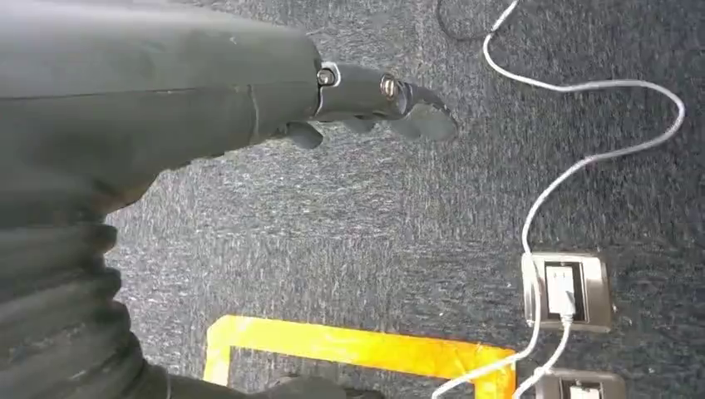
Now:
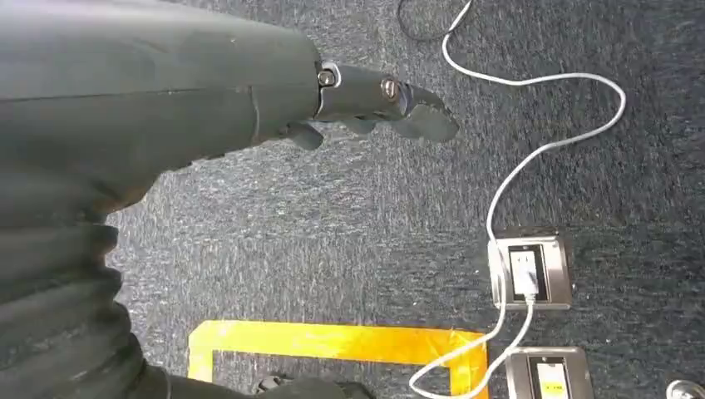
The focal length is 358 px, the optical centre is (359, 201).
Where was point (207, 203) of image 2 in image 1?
[231, 196]
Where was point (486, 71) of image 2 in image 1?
[530, 75]
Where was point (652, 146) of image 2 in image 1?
out of view
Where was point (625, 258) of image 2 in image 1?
[675, 284]
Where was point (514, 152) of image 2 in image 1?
[555, 162]
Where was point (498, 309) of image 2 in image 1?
[530, 327]
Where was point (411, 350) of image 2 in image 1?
[434, 362]
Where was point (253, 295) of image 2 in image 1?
[274, 293]
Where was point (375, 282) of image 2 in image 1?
[400, 288]
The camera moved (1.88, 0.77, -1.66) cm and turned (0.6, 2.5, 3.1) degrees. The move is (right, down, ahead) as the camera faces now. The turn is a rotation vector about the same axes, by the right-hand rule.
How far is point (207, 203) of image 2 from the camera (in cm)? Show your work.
In image 1: (231, 196)
Lens distortion: small
With the camera's turn undone = (231, 196) rotated by (-0.6, -2.5, -3.1) degrees = (213, 207)
Disparity in x = 213 − 207 = 6 px, too small to triangulate
Estimated depth ≈ 62.5 cm
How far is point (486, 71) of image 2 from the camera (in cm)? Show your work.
In image 1: (530, 75)
Lens distortion: small
With the camera's turn undone = (530, 75) rotated by (-0.6, -2.5, -3.1) degrees = (504, 73)
Disparity in x = 504 − 486 = 18 px
Pixels from centre = 504 − 359 = 145 px
Depth = (focal length × move right − pixels from centre × move ahead) ÷ disparity = (358 × 1.88 − 145 × (-1.66)) ÷ 18 = (673.04 − (-240.7)) ÷ 18 = 913.74 ÷ 18 = 50.8 cm
